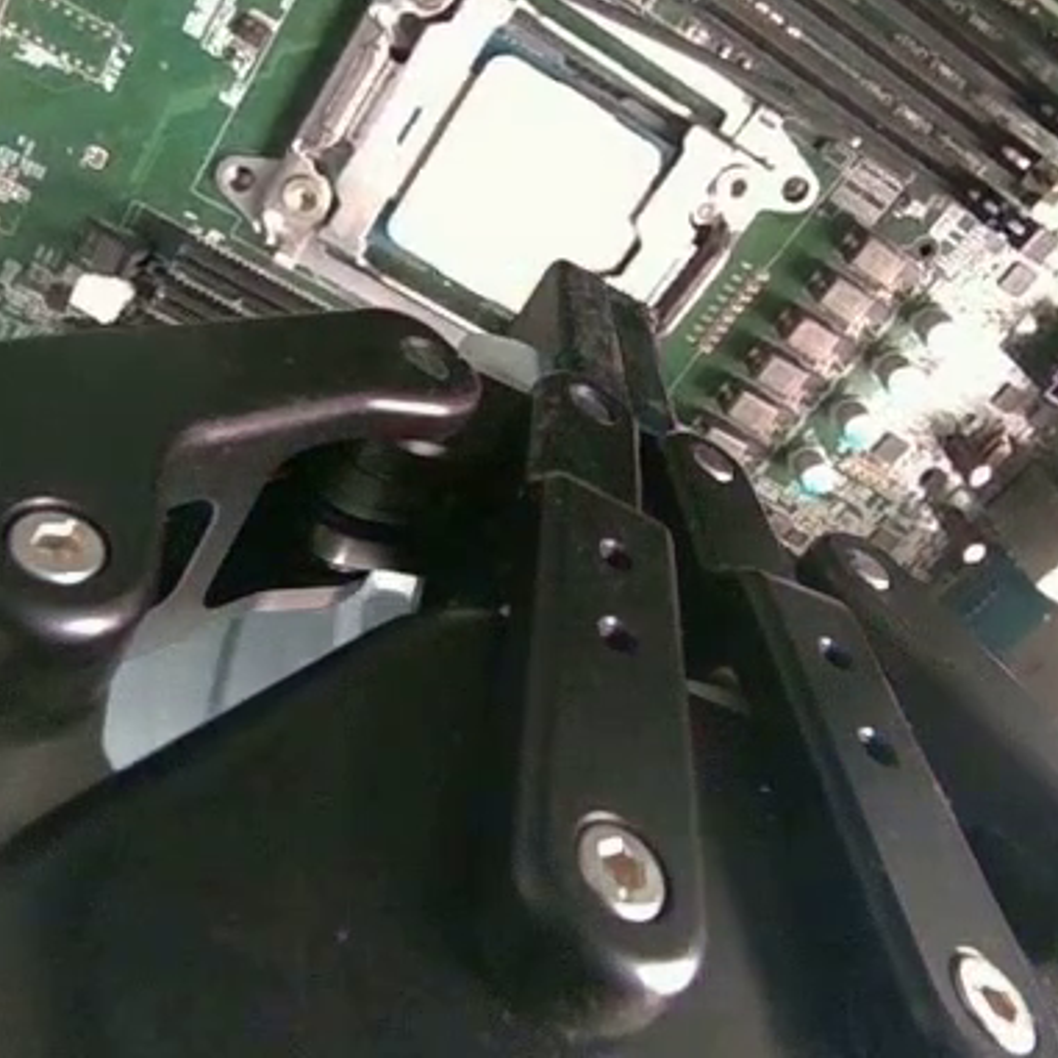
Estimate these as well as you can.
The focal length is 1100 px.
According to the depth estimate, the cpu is 0.210 meters from the camera.
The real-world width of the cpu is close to 0.043 meters.
